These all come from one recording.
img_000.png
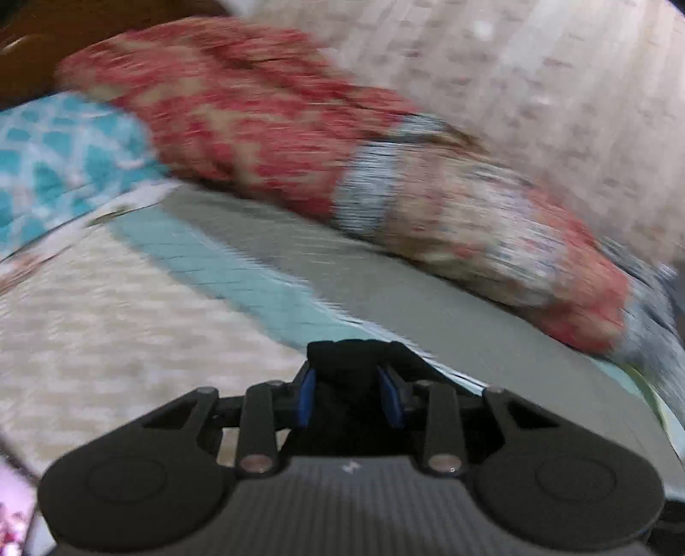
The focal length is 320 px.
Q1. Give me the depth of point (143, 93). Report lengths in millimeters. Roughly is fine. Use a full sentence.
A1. The distance from the camera to point (143, 93) comes out to 392 millimeters.

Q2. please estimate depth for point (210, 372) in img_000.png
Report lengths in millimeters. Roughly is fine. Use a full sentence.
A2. The estimated depth of point (210, 372) in img_000.png from the camera is 237 millimeters.

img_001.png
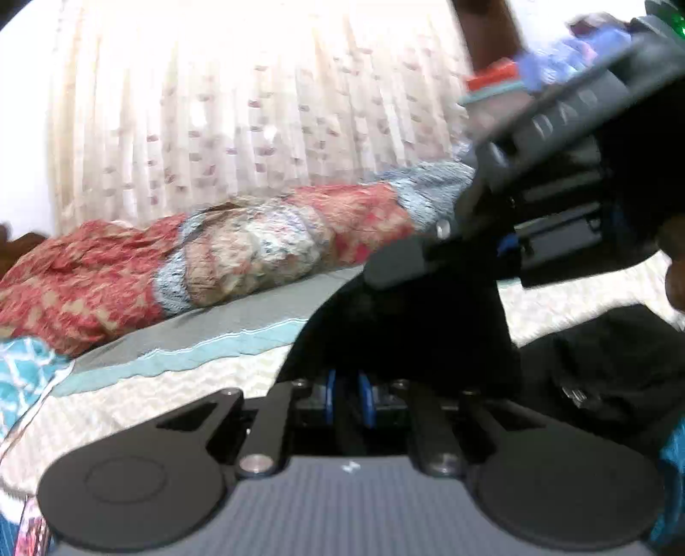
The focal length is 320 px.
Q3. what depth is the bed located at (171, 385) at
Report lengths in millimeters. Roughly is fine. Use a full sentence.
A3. Measured from the camera, the bed located at (171, 385) is 384 millimeters away.

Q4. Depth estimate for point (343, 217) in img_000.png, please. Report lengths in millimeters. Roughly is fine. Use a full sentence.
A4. Judging by eye, point (343, 217) in img_000.png is 481 millimeters from the camera.

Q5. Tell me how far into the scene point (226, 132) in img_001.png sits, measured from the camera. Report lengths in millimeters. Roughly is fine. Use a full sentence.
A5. The depth at point (226, 132) in img_001.png is 1129 millimeters.

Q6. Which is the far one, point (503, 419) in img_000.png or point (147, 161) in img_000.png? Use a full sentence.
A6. Between point (503, 419) in img_000.png and point (147, 161) in img_000.png, the one lying at greater depth is point (147, 161) in img_000.png.

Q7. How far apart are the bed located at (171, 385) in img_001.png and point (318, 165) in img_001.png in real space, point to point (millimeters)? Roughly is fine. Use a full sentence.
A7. The straight-line distance between the bed located at (171, 385) in img_001.png and point (318, 165) in img_001.png is 1148 millimeters.

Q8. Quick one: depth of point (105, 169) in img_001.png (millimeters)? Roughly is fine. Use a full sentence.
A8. The depth of point (105, 169) in img_001.png is 1020 millimeters.

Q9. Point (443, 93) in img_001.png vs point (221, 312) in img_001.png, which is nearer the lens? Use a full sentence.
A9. Of point (443, 93) in img_001.png and point (221, 312) in img_001.png, the camera is closer to point (221, 312) in img_001.png.

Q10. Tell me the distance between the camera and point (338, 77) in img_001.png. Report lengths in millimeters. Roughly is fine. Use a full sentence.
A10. Point (338, 77) in img_001.png is at a depth of 1169 millimeters.

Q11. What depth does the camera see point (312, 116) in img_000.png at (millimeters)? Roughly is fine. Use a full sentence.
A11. The z-distance from the camera to point (312, 116) in img_000.png is 606 millimeters.

